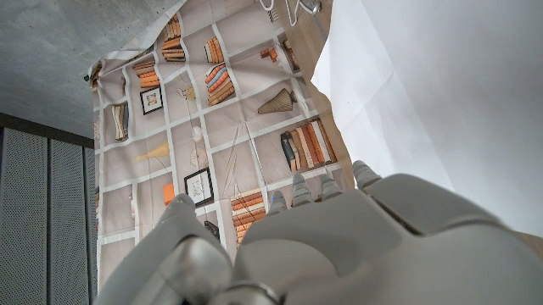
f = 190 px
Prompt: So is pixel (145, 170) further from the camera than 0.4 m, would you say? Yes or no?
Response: Yes.

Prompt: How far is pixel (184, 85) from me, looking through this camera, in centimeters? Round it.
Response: I'd estimate 75 cm.

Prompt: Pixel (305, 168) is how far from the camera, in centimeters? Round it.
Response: Pixel (305, 168) sits about 57 cm away.

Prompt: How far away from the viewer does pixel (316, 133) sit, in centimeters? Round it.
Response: 59 cm or so.

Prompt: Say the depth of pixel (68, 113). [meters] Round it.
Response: 1.19 m from the camera.

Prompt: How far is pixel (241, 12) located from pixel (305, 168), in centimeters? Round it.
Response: It comes to 64 cm.

